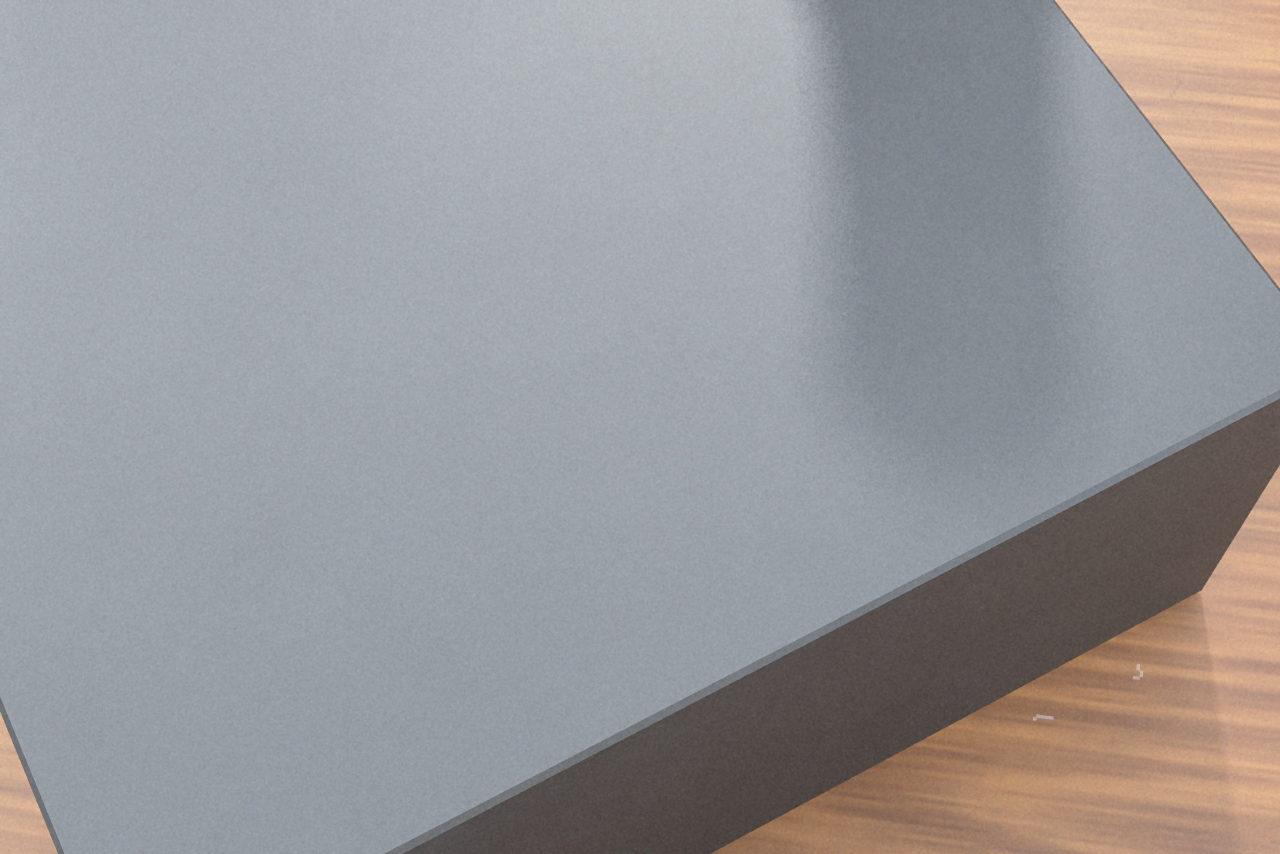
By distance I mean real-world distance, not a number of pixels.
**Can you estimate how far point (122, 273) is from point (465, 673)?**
~0.074 meters.

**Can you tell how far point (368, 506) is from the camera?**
~0.255 meters.

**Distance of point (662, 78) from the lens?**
~0.283 meters.

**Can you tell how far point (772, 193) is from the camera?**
~0.274 meters.

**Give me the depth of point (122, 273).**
~0.271 meters.

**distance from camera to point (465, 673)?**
~0.245 meters.

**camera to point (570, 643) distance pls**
~0.247 meters.

